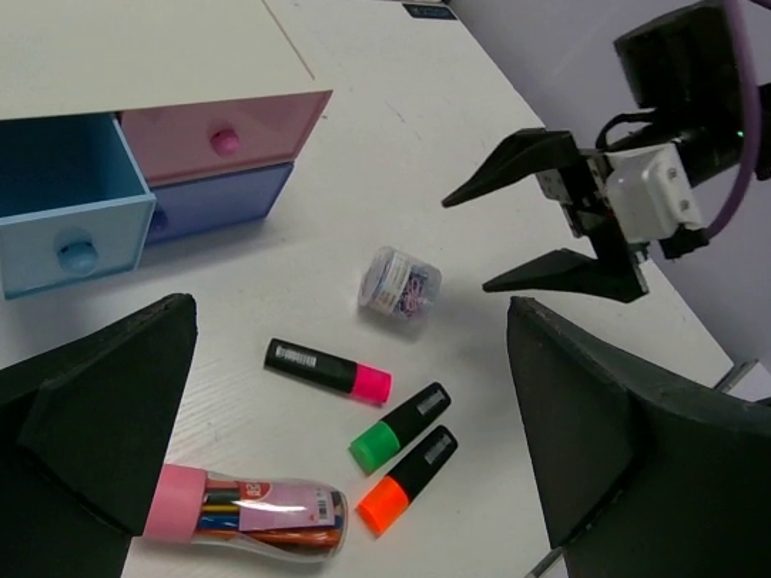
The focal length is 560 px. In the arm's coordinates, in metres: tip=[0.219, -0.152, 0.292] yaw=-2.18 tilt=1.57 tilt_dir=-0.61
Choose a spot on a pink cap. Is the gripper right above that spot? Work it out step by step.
Pink cap: at (174, 511)
Spot straight below the gripper: (168, 515)
Gap right in the image ≈ 0.003 m
Gap up in the image ≈ 0.003 m
Image right, in the arm's axes = (cos(yaw), sin(yaw)) = (cos(-2.18), sin(-2.18)) = (-0.572, -0.820)
Image up, in the arm's axes = (-sin(yaw), cos(yaw)) = (0.820, -0.572)
Move = gap right × image right + gap up × image up = 0.003 × (-0.572, -0.820) + 0.003 × (0.820, -0.572) = (0.001, -0.004) m
Target = tip + move = (0.219, -0.152) + (0.001, -0.004) = (0.220, -0.156) m
Length of the move = √(0.001² + (-0.004)²) = 0.004 m
Lined up (within 0.02 m)? 0.004 < 0.02, so yes
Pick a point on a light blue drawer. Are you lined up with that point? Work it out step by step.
Light blue drawer: at (63, 244)
Spot straight below the gripper: (168, 515)
Gap right in the image ≈ -0.095 m
Gap up in the image ≈ 0.101 m
Image right, in the arm's axes = (cos(yaw), sin(yaw)) = (cos(-2.18), sin(-2.18)) = (-0.572, -0.820)
Image up, in the arm's axes = (-sin(yaw), cos(yaw)) = (0.820, -0.572)
Move = gap right × image right + gap up × image up = -0.095 × (-0.572, -0.820) + 0.101 × (0.820, -0.572) = (0.137, 0.020) m
Target = tip + move = (0.219, -0.152) + (0.137, 0.020) = (0.356, -0.132) m
Length of the move = √(0.137² + 0.020²) = 0.138 m
Lined up (within 0.02 m)? 0.138 ≥ 0.02, so no
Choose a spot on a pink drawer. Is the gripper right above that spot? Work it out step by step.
Pink drawer: at (203, 140)
Spot straight below the gripper: (168, 515)
Gap right in the image ≈ -0.042 m (measured parallel to the ground, though from here the point appears right of the landing spot)
Gap up in the image ≈ 0.209 m
Image right, in the arm's axes = (cos(yaw), sin(yaw)) = (cos(-2.18), sin(-2.18)) = (-0.572, -0.820)
Image up, in the arm's axes = (-sin(yaw), cos(yaw)) = (0.820, -0.572)
Move = gap right × image right + gap up × image up = -0.042 × (-0.572, -0.820) + 0.209 × (0.820, -0.572) = (0.195, -0.085) m
Target = tip + move = (0.219, -0.152) + (0.195, -0.085) = (0.414, -0.237) m
Length of the move = √(0.195² + (-0.085)²) = 0.213 m
Lined up (within 0.02 m)? 0.213 ≥ 0.02, so no
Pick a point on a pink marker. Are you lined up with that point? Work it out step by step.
Pink marker: at (361, 382)
Spot straight below the gripper: (168, 515)
Gap right in the image ≈ 0.130 m
Gap up in the image ≈ 0.120 m
Image right, in the arm's axes = (cos(yaw), sin(yaw)) = (cos(-2.18), sin(-2.18)) = (-0.572, -0.820)
Image up, in the arm's axes = (-sin(yaw), cos(yaw)) = (0.820, -0.572)
Move = gap right × image right + gap up × image up = 0.130 × (-0.572, -0.820) + 0.120 × (0.820, -0.572) = (0.024, -0.175) m
Target = tip + move = (0.219, -0.152) + (0.024, -0.175) = (0.243, -0.327) m
Length of the move = √(0.024² + (-0.175)²) = 0.177 m
Lined up (within 0.02 m)? 0.177 ≥ 0.02, so no
